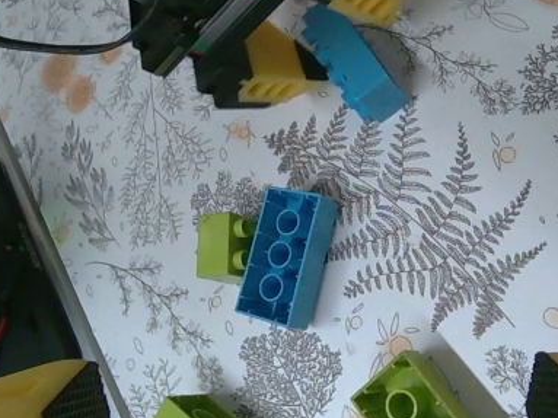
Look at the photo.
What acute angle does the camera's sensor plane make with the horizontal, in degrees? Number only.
34
